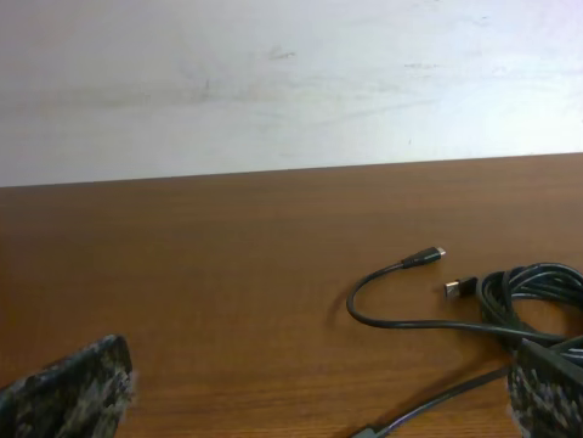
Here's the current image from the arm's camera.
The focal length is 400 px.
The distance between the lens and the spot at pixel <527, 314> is three hundred fifteen millimetres.
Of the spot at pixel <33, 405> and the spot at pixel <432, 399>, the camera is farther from the spot at pixel <432, 399>.
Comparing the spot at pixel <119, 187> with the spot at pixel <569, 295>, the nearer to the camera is the spot at pixel <569, 295>.
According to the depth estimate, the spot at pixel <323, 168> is six hundred twenty-three millimetres from the camera.
